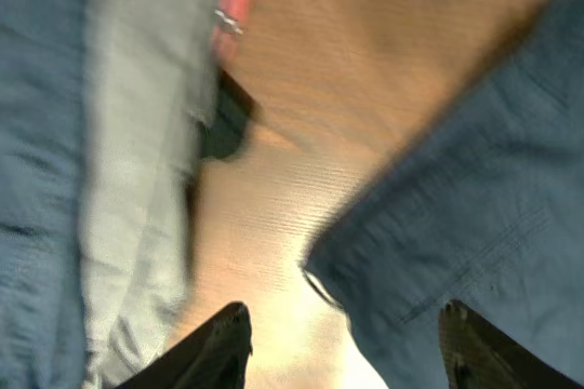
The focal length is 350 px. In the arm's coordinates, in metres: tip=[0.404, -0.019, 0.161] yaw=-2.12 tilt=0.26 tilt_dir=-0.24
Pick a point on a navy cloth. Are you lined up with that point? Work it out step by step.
Navy cloth: pixel (521, 220)
Going straight down, the gripper lands at: (363, 193)
Gap right in the image ≈ 0.115 m
Gap up in the image ≈ -0.017 m
Image right, in the arm's axes = (cos(yaw), sin(yaw)) = (cos(-2.12), sin(-2.12)) = (-0.522, -0.853)
Image up, in the arm's axes = (-sin(yaw), cos(yaw)) = (0.853, -0.522)
Move = gap right × image right + gap up × image up = 0.115 × (-0.522, -0.853) + (-0.017) × (0.853, -0.522) = (-0.075, -0.089) m
New position = tip + move = (0.404, -0.019) + (-0.075, -0.089) = (0.329, -0.108) m
Length of the move = √((-0.075)² + (-0.089)²) = 0.116 m
Lined up (within 0.02 m)? 0.116 ≥ 0.02, so no
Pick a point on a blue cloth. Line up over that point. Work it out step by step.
Blue cloth: pixel (41, 336)
Going straight down, the gripper lands at: (363, 193)
Gap right in the image ≈ -0.235 m
Gap up in the image ≈ -0.108 m
Image right, in the arm's axes = (cos(yaw), sin(yaw)) = (cos(-2.12), sin(-2.12)) = (-0.522, -0.853)
Image up, in the arm's axes = (-sin(yaw), cos(yaw)) = (0.853, -0.522)
Move = gap right × image right + gap up × image up = -0.235 × (-0.522, -0.853) + (-0.108) × (0.853, -0.522) = (0.031, 0.257) m
New position = tip + move = (0.404, -0.019) + (0.031, 0.257) = (0.435, 0.238) m
Length of the move = √(0.031² + 0.257²) = 0.259 m
Already lined up (within 0.02 m)? 0.259 ≥ 0.02, so no
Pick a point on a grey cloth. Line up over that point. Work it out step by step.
Grey cloth: pixel (151, 65)
Going straight down, the gripper lands at: (363, 193)
Gap right in the image ≈ -0.127 m
Gap up in the image ≈ 0.084 m
Image right, in the arm's axes = (cos(yaw), sin(yaw)) = (cos(-2.12), sin(-2.12)) = (-0.522, -0.853)
Image up, in the arm's axes = (-sin(yaw), cos(yaw)) = (0.853, -0.522)
Move = gap right × image right + gap up × image up = -0.127 × (-0.522, -0.853) + 0.084 × (0.853, -0.522) = (0.138, 0.064) m
New position = tip + move = (0.404, -0.019) + (0.138, 0.064) = (0.542, 0.045) m
Length of the move = √(0.138² + 0.064²) = 0.152 m
Already lined up (within 0.02 m)? 0.152 ≥ 0.02, so no
